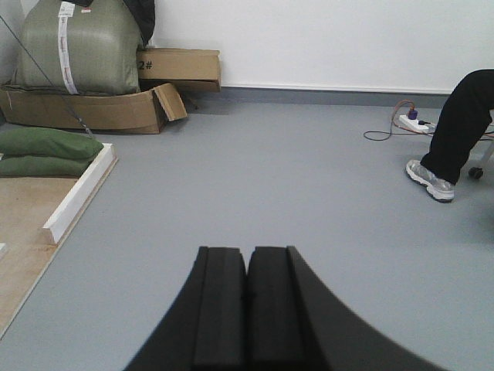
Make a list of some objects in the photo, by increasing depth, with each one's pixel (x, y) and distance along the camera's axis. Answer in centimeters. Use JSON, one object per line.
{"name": "white wooden strip", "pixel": [69, 208], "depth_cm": 151.9}
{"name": "wooden board", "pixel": [37, 215], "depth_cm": 156.7}
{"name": "gray sneaker", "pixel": [442, 191], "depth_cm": 173.8}
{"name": "dark green cushion", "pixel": [49, 142], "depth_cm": 174.5}
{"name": "dark green cushion", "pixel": [21, 165], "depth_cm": 177.8}
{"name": "large green bag", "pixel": [103, 39], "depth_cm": 203.5}
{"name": "cardboard box", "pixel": [146, 112], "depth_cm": 217.7}
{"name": "cardboard box", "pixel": [187, 69], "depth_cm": 233.3}
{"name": "white power strip", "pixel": [412, 124], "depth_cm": 240.2}

